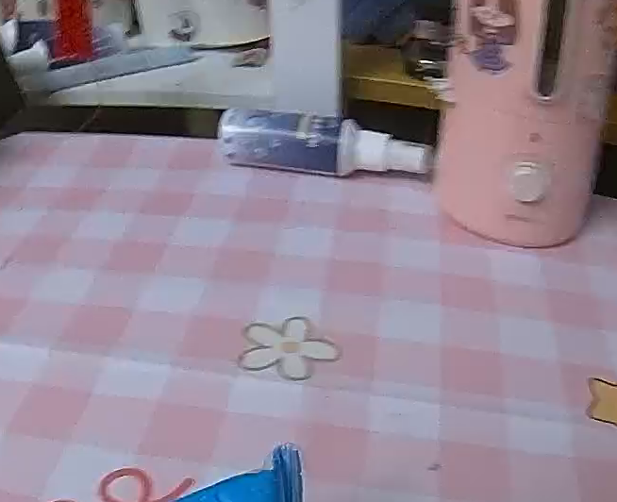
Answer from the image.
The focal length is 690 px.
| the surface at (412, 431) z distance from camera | 24.8 cm |
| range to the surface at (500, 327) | 29.9 cm |
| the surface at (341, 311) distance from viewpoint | 30.4 cm |
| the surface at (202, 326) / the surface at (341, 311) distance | 6.0 cm |
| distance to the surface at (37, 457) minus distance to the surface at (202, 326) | -6.3 cm |
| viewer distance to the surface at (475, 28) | 31.4 cm |
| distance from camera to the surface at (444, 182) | 36.8 cm |
